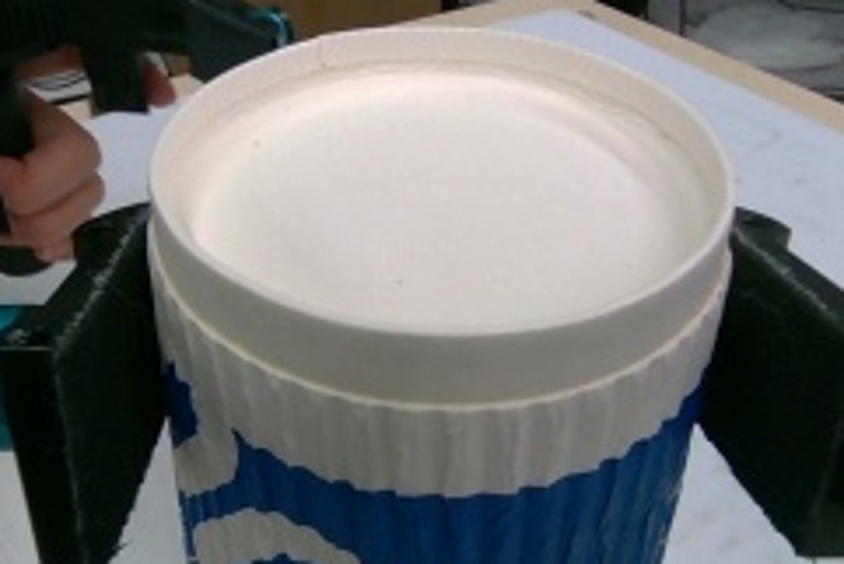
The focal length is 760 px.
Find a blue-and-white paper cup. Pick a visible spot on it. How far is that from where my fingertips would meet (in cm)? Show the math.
Where the fingertips would meet: pixel (421, 337), depth ≈ 11.2 cm
Blue-and-white paper cup: pixel (439, 260), depth ≈ 7.4 cm
Ahead = object depth − fingertip depth = 7.4 − 11.2 = -3.8 cm
Right of the fingertips ≈ -0.1 cm
Down from the fingertips ≈ -1.0 cm
Total distance = √(ahead² + right² + down²) = √((-3.8)² + (-0.1)² + (-1.0)²) = 3.9 cm
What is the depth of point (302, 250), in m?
0.07
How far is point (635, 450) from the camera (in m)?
0.08
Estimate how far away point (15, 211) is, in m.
0.25
